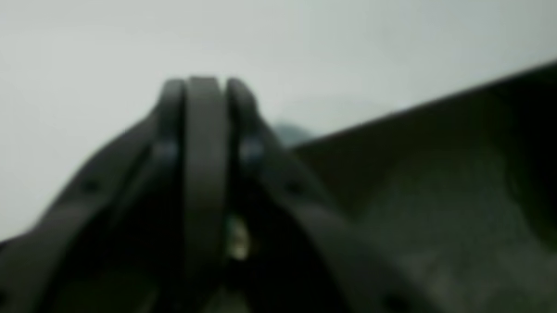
<question>Give the range difference of the surface at (177,134) relative to the surface at (7,281).</question>
<answer>by 33 mm</answer>
<question>Give the range difference of the surface at (129,63) relative to the surface at (60,297).</question>
<answer>by 70 mm</answer>
<question>Give the range difference of the surface at (515,218) relative to the surface at (274,40).</question>
<answer>by 724 mm</answer>
<question>Determine whether the surface at (364,260) is positioned at a distance of less than 40 mm from the camera.</question>
<answer>no</answer>
